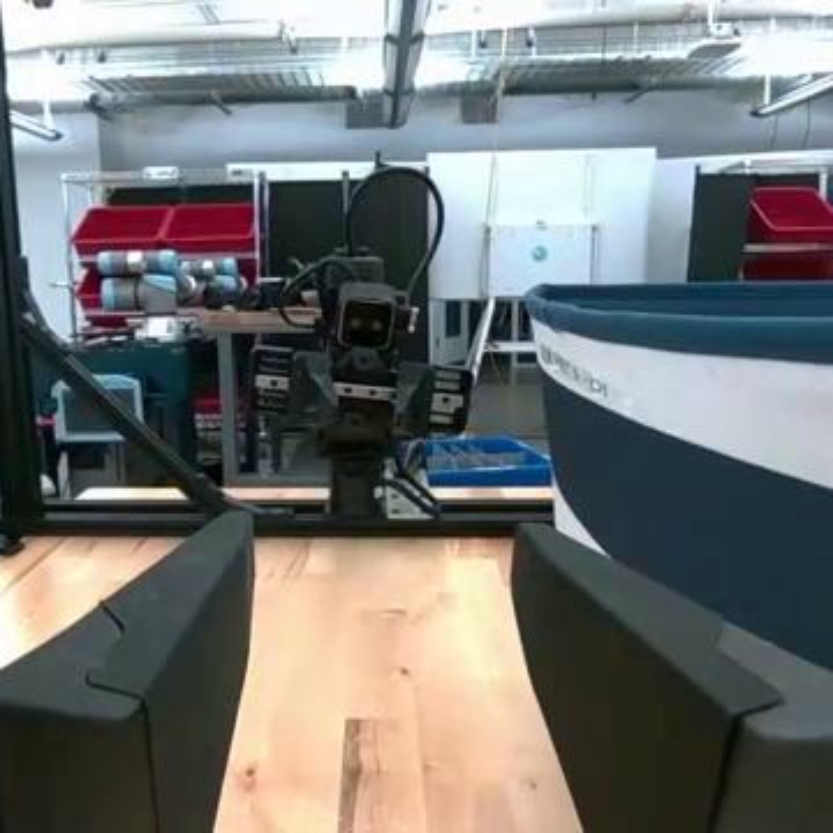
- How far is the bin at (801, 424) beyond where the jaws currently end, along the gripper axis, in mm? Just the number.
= 66
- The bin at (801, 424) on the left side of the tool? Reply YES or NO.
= NO
